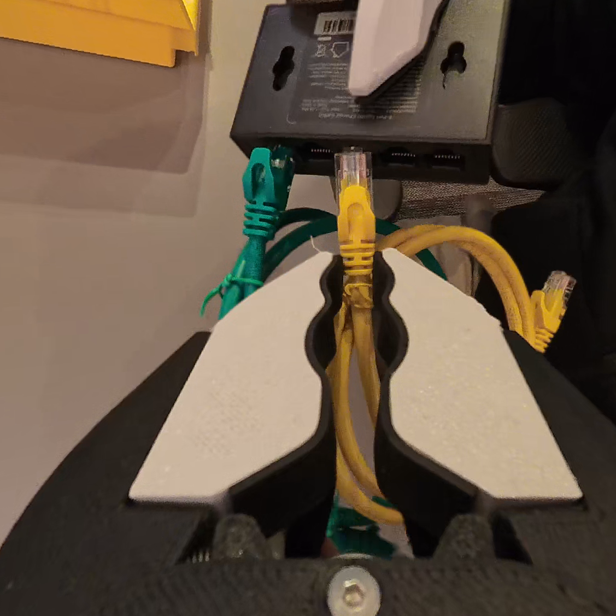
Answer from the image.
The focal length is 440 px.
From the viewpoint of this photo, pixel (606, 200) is 10.3 inches away.
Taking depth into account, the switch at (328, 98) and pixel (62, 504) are 4.8 inches apart.
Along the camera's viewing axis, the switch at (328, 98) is 5.3 inches out.
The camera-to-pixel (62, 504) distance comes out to 2.7 inches.
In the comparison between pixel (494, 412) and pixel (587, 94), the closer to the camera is pixel (494, 412).
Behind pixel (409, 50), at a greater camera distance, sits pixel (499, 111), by 8.9 inches.
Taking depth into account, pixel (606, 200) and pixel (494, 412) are 10.4 inches apart.
